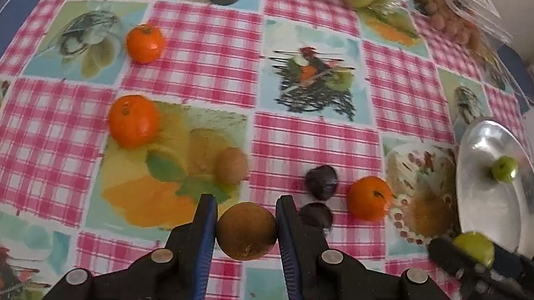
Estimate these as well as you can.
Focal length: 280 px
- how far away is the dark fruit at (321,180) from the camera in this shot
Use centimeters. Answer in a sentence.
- The camera is separated from the dark fruit at (321,180) by 19.9 centimeters.
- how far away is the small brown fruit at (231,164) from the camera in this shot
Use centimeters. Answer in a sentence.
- The camera is separated from the small brown fruit at (231,164) by 19.6 centimeters.
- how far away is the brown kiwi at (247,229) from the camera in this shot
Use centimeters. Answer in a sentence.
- The camera is separated from the brown kiwi at (247,229) by 10.3 centimeters.
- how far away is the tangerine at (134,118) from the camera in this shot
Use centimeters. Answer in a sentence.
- The camera is separated from the tangerine at (134,118) by 18.8 centimeters.
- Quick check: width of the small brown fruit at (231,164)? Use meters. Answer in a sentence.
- The estimated width of the small brown fruit at (231,164) is 0.023 meters.
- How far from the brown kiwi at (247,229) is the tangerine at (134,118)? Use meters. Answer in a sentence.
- Measured point to point, the tangerine at (134,118) and the brown kiwi at (247,229) are 0.123 meters apart.
